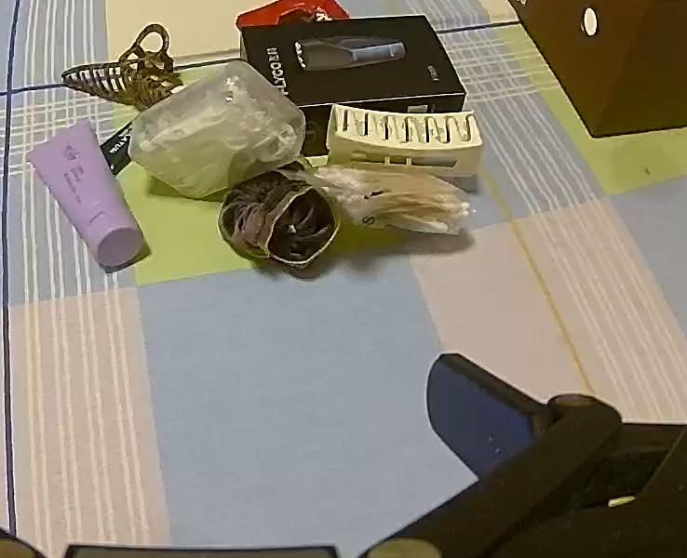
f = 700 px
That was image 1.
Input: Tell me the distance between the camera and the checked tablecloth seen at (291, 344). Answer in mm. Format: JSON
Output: {"estimate_mm": 346}
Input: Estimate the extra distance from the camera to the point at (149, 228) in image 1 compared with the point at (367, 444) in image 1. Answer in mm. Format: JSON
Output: {"estimate_mm": 52}
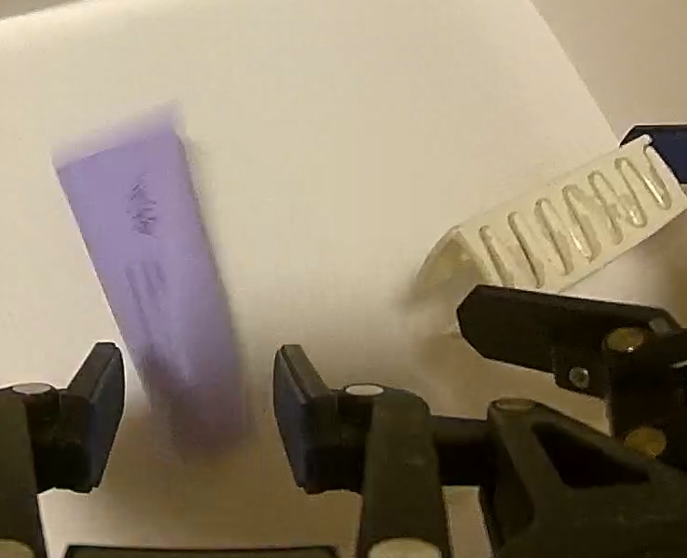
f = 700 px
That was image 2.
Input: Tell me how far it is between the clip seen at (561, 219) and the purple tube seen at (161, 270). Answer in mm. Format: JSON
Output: {"estimate_mm": 120}
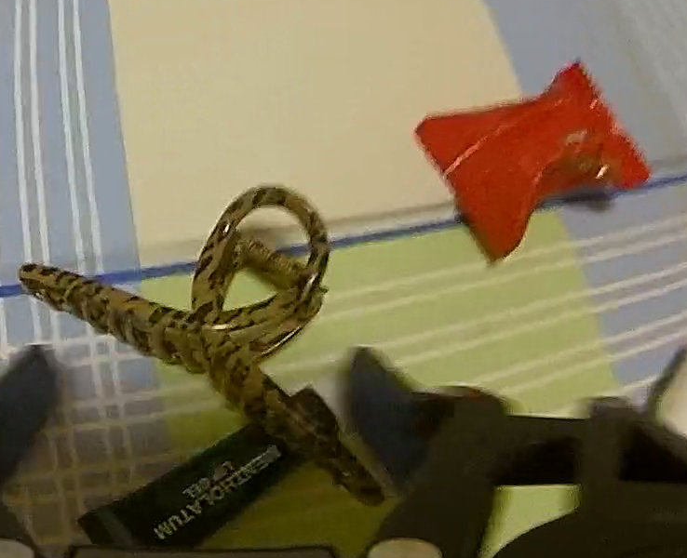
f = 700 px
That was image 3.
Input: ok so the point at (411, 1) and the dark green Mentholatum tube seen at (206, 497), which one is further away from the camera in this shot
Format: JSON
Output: {"estimate": "point at (411, 1)"}
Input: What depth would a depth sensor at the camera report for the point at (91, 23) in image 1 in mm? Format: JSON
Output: {"estimate_mm": 460}
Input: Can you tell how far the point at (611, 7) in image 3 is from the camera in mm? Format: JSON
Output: {"estimate_mm": 282}
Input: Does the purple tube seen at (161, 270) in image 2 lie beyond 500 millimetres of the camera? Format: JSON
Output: {"estimate": false}
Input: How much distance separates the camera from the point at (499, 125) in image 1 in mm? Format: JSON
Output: {"estimate_mm": 446}
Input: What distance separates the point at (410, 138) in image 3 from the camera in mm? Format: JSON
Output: {"estimate_mm": 225}
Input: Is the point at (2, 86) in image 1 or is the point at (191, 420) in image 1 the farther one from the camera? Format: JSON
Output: {"estimate": "point at (2, 86) in image 1"}
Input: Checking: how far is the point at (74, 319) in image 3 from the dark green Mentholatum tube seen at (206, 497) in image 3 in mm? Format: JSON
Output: {"estimate_mm": 59}
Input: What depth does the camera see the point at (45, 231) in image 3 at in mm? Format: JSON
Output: {"estimate_mm": 180}
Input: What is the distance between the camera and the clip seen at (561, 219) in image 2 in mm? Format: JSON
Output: {"estimate_mm": 179}
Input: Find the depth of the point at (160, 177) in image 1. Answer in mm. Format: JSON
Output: {"estimate_mm": 369}
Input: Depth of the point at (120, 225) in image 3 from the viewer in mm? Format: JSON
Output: {"estimate_mm": 187}
